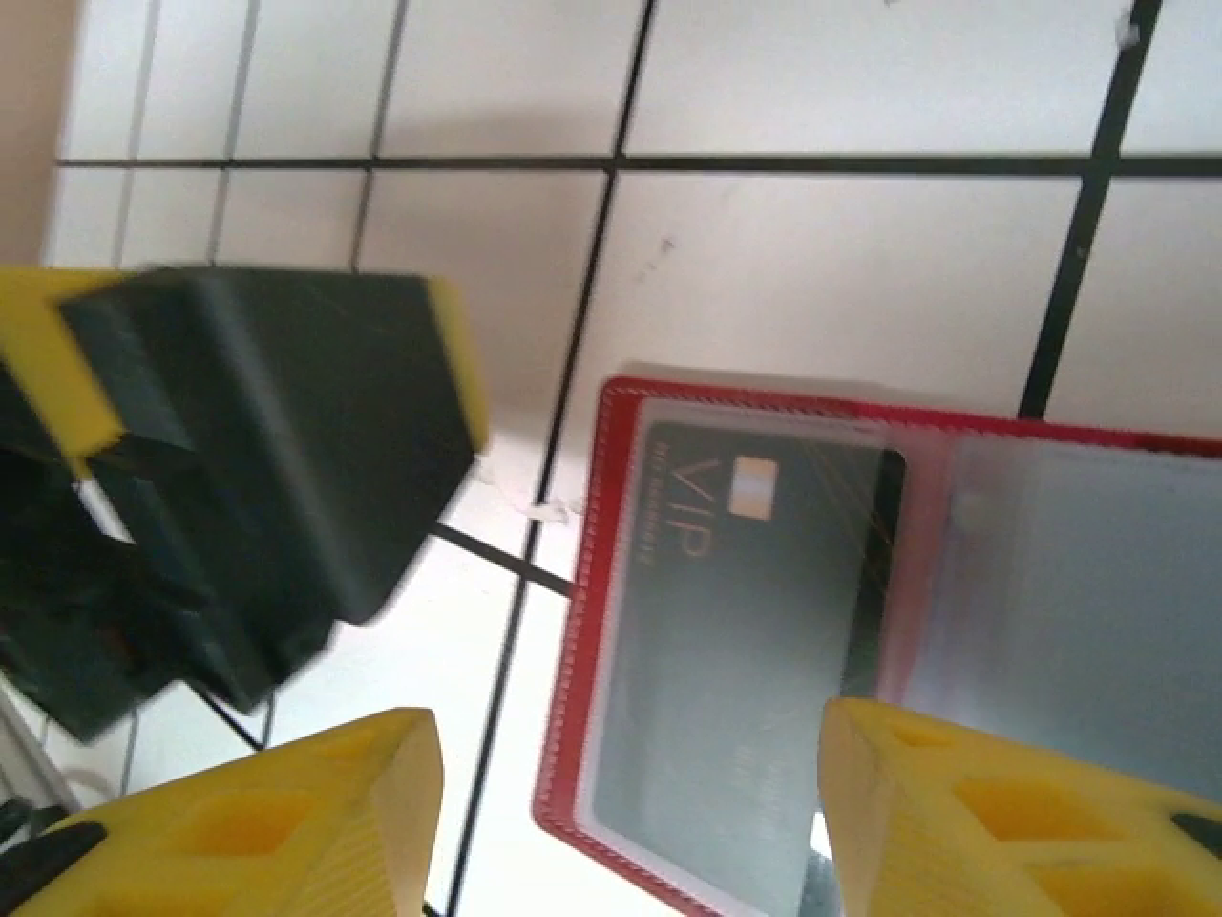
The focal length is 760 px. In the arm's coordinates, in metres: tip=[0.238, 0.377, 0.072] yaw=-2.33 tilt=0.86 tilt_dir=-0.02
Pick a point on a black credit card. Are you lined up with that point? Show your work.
Black credit card: at (757, 549)
Spot straight below the gripper: (819, 683)
Offset right in the picture ≈ -0.011 m
Offset up in the picture ≈ 0.024 m
Picture right, in the arm's axes = (cos(yaw), sin(yaw)) = (cos(-2.33), sin(-2.33)) = (-0.688, -0.725)
Picture up, in the arm's axes = (-sin(yaw), cos(yaw)) = (0.725, -0.688)
Move = offset right × picture right + offset up × picture up = -0.011 × (-0.688, -0.725) + 0.024 × (0.725, -0.688) = (0.025, -0.009) m
Target = tip + move = (0.238, 0.377) + (0.025, -0.009) = (0.263, 0.368) m
Length of the move = √(0.025² + (-0.009)²) = 0.027 m
Lined up (within 0.02 m)? 0.027 ≥ 0.02, so no
